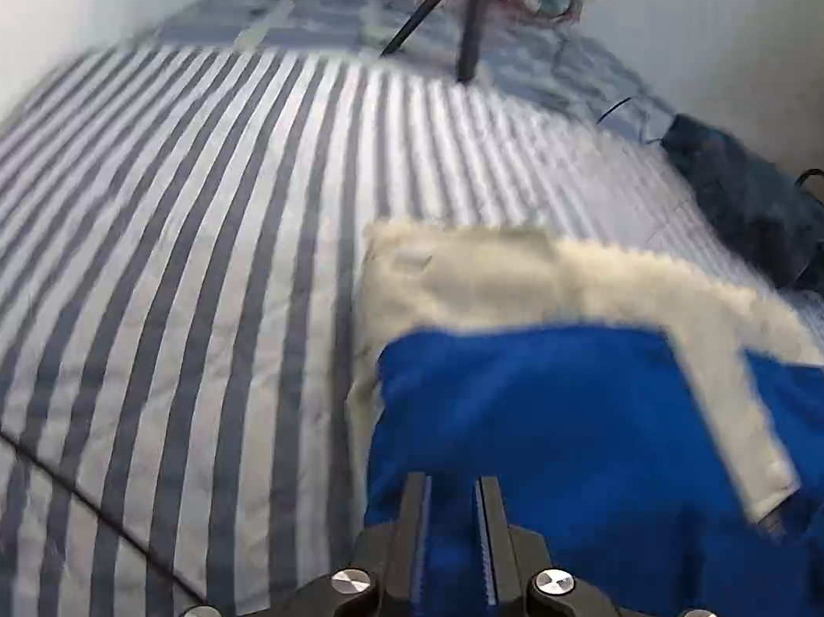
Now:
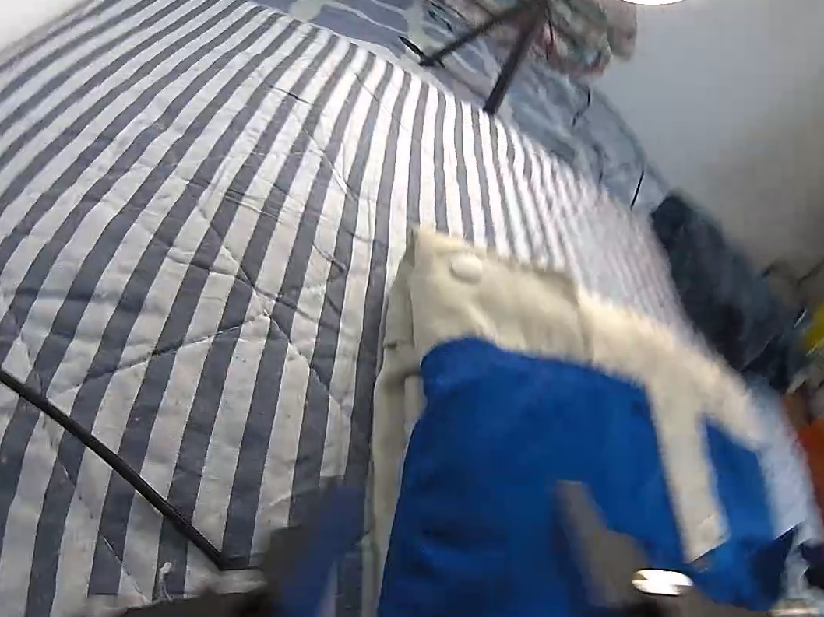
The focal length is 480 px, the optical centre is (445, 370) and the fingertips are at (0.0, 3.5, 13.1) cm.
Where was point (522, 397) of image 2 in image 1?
[497, 378]
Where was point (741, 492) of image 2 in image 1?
[808, 423]
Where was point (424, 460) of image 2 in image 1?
[388, 471]
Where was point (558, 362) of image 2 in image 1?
[540, 330]
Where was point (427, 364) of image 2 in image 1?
[382, 368]
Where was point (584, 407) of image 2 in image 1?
[584, 371]
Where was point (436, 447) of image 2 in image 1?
[397, 455]
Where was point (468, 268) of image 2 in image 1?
[414, 255]
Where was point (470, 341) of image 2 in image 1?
[420, 334]
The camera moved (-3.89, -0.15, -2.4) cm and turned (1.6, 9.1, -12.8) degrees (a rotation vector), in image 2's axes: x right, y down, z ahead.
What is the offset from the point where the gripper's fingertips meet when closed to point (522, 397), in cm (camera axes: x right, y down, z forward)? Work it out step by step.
Same point in image 1: (497, 378)
Lens distortion: small
Corrected for the turn = (497, 378) rotated by (-1.6, -9.1, 12.8) degrees = (417, 394)
Parallax in x = 417 − 522 = -105 px
Pixels from centre = 417 − 445 = -28 px
Depth = (focal length × move right − pixels from centre × move ahead) / parallax = (480 × (-3.89) − (-28) × (-2.4)) / (-105) = (-1867.2 − 67.2) / (-105) = -1934.4 / (-105) = 18.4 cm
Right of the camera = (x − centre x) × depth / focal length = (522 − 445) × 18.4 / 480 = 3.0 cm
Down from the camera = (y − centre y) × depth / focal length = (397 − 370) × 18.4 / 480 = 1.0 cm
From the fingertips = (right, down, depth) − fingertips = (3.0, 1.0, 18.4) − (0.0, 3.5, 13.1) = (3.0, -2.5, 5.3) cm
Between the fingers? no
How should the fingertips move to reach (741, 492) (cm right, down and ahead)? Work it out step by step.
Same point in image 1: (808, 423)
Lens distortion: too large to triangulate
Estimated depth ≈ 26.8 cm
Right of the camera ≈ 19.7 cm
Down from the camera ≈ 8.2 cm
From the fingertips = (right, down, depth) − fingertips = (19.7, 8.2, 26.8) − (0.0, 3.5, 13.1) = (19.7, 4.7, 13.7) cm
Between the fingers? no
